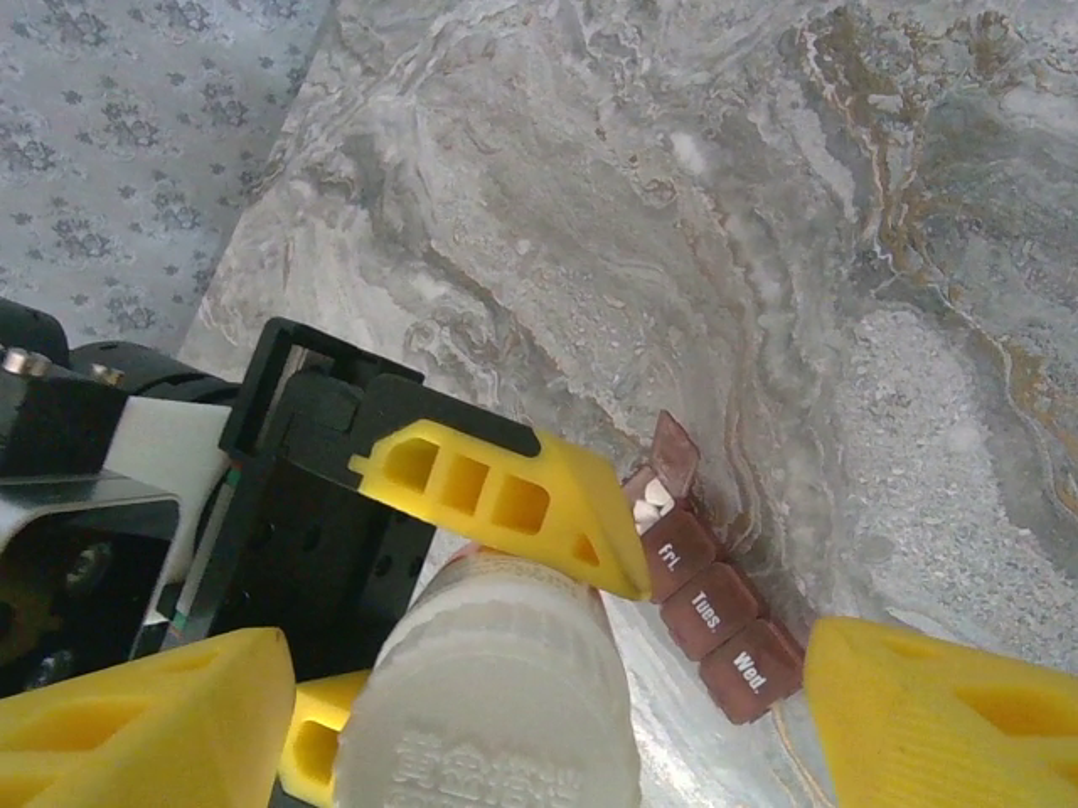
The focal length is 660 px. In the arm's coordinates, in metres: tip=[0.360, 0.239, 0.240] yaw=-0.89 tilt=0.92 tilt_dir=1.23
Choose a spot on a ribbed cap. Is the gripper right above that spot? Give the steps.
Ribbed cap: pixel (489, 699)
Where the gripper would land: (548, 653)
Gap right in the image ≈ -0.002 m
Gap up in the image ≈ -0.005 m
Image right, in the arm's axes = (cos(yaw), sin(yaw)) = (cos(-0.89), sin(-0.89)) = (0.629, -0.777)
Image up, in the arm's axes = (-sin(yaw), cos(yaw)) = (0.777, 0.629)
Move = gap right × image right + gap up × image up = -0.002 × (0.629, -0.777) + (-0.005) × (0.777, 0.629) = (-0.005, -0.002) m
New position = tip + move = (0.360, 0.239) + (-0.005, -0.002) = (0.355, 0.237) m
Distance to move = √((-0.005)² + (-0.002)²) = 0.005 m
Lined up (within 0.02 m)? 0.005 < 0.02, so yes
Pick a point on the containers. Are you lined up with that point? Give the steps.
Containers: pixel (716, 615)
Where the gripper would land: (548, 653)
Gap right in the image ≈ -0.049 m (measured in the arm's xy plane; from this camera angle, the point appears right of the landing spot)
Gap up in the image ≈ 0.002 m
Image right, in the arm's axes = (cos(yaw), sin(yaw)) = (cos(-0.89), sin(-0.89)) = (0.629, -0.777)
Image up, in the arm's axes = (-sin(yaw), cos(yaw)) = (0.777, 0.629)
Move = gap right × image right + gap up × image up = -0.049 × (0.629, -0.777) + 0.002 × (0.777, 0.629) = (-0.029, 0.039) m
New position = tip + move = (0.360, 0.239) + (-0.029, 0.039) = (0.331, 0.278) m
Distance to move = √((-0.029)² + 0.039²) = 0.049 m
Lined up (within 0.02 m)? 0.049 ≥ 0.02, so no
